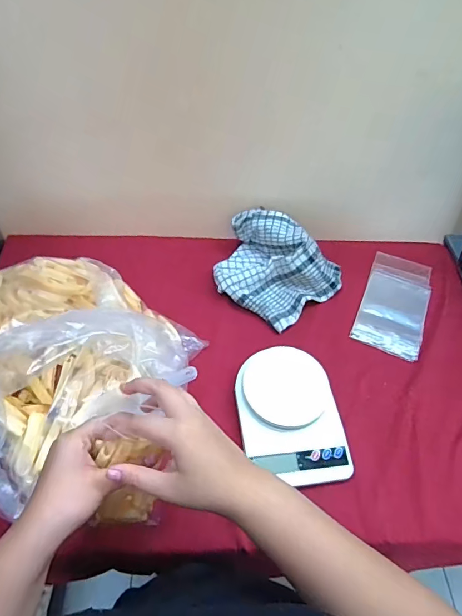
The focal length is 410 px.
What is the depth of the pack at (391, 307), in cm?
68.2
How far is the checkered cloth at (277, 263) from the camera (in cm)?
66.7
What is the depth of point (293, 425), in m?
0.522
